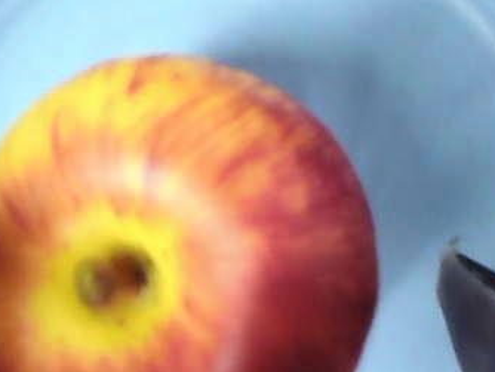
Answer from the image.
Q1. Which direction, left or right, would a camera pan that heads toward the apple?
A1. left

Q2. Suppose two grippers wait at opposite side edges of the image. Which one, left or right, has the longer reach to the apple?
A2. right

